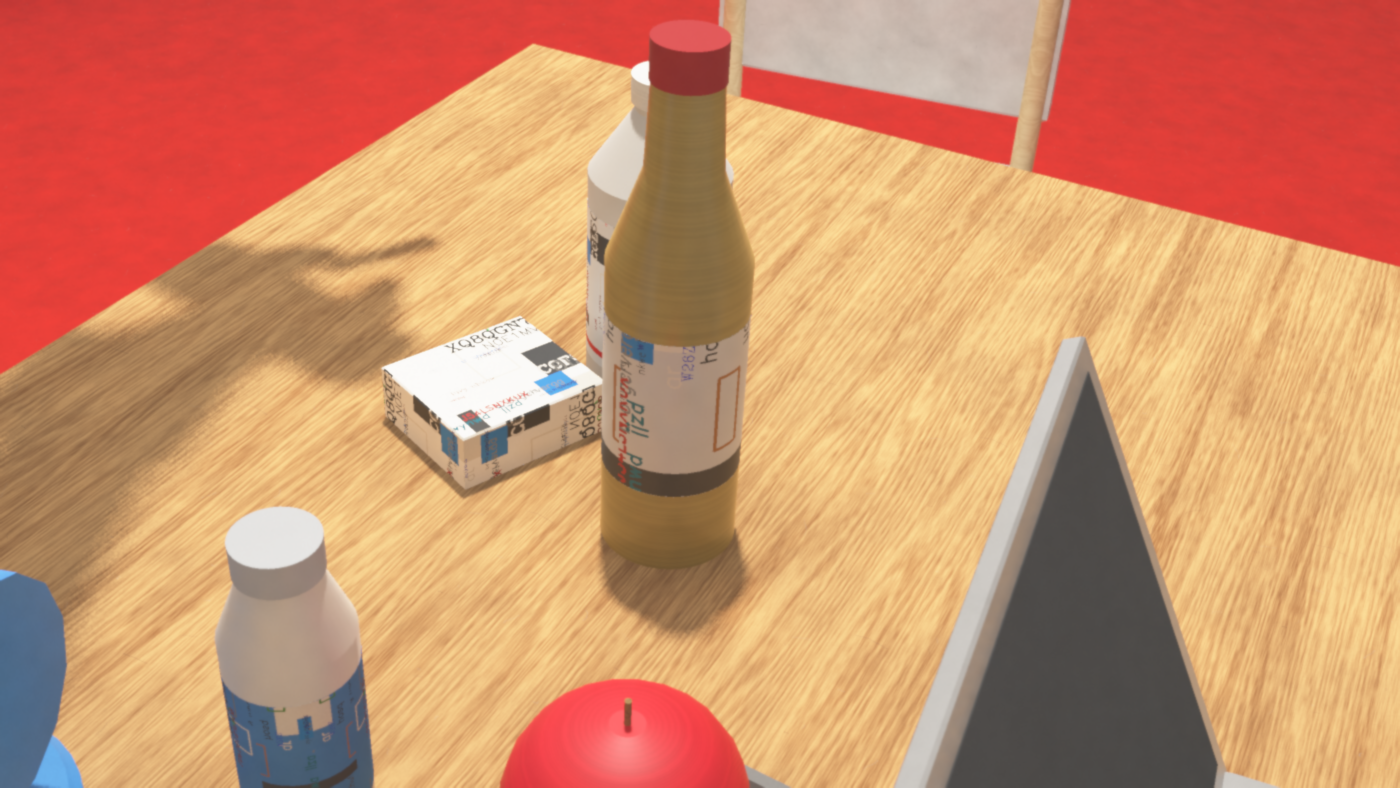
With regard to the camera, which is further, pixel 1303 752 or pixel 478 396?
pixel 478 396

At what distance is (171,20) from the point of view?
338.2 centimetres

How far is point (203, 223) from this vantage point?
8.808 feet

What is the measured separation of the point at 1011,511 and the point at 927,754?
9.8 cm

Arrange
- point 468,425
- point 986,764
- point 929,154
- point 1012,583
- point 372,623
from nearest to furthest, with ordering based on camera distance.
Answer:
1. point 986,764
2. point 1012,583
3. point 372,623
4. point 468,425
5. point 929,154

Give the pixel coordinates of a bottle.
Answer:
(677, 319)

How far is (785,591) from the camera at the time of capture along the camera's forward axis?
68.0 centimetres

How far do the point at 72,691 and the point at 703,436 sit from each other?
26.4 cm

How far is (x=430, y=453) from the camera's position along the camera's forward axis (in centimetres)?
74.2

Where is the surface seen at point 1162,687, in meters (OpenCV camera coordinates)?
(0.156, 0.099, 0.536)

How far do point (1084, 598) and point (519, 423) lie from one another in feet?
1.055

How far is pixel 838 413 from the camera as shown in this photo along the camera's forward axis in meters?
0.790

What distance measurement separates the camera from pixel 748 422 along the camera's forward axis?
780 millimetres

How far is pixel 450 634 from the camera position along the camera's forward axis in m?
0.649

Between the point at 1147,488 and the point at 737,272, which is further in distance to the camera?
the point at 1147,488

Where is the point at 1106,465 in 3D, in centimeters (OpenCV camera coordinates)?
(13.2, 2.3, 51.8)

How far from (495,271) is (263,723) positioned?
1.346 feet

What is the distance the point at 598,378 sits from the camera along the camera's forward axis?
75.3 centimetres
